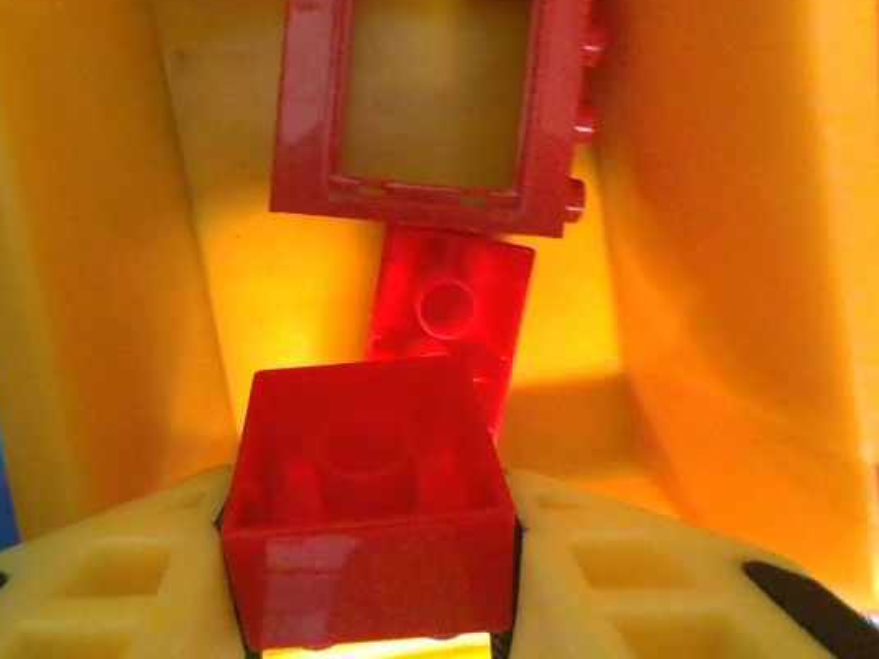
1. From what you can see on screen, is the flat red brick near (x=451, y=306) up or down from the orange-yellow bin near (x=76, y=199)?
Down.
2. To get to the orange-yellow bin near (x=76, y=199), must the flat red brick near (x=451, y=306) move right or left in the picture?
Left.
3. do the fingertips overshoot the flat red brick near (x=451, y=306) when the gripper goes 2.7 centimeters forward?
Nope.
